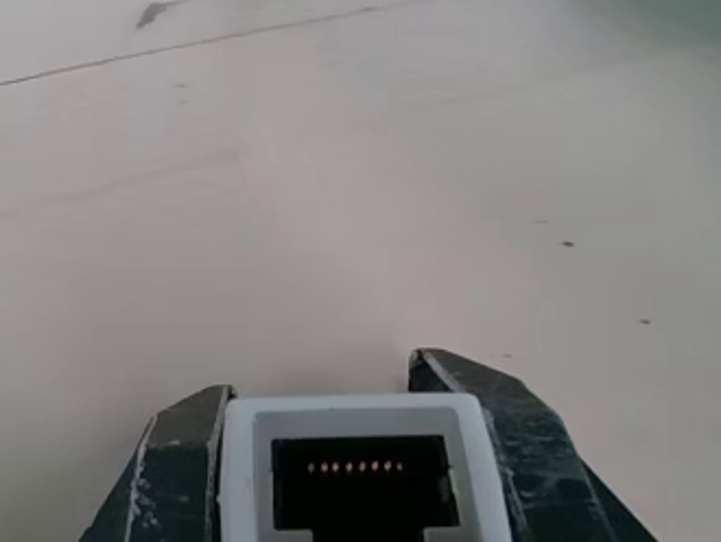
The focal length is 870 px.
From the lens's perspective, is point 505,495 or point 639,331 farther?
point 639,331

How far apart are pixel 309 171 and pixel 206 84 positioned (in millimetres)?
38

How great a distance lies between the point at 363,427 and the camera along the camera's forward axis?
0.072m

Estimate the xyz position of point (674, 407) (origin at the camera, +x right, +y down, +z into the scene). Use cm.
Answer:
(4.0, 1.8, 11.4)

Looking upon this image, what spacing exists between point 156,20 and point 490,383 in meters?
0.142

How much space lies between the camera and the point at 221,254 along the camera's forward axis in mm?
133

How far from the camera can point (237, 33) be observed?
0.630 ft

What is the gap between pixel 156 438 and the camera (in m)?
0.075

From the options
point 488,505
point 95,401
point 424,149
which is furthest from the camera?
point 424,149

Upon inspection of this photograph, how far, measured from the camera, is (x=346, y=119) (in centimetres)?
16.7

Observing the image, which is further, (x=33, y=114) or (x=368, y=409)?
(x=33, y=114)

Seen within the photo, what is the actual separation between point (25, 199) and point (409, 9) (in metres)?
0.101

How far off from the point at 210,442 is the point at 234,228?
69 millimetres

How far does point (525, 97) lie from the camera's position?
17.5 cm

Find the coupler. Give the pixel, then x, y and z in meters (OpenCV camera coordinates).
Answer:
[368, 512], at (0.001, 0.021, 0.074)

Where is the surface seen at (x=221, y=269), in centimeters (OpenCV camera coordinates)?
(-2.1, 0.0, 13.0)

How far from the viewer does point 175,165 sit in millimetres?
152

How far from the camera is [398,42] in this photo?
0.626 ft
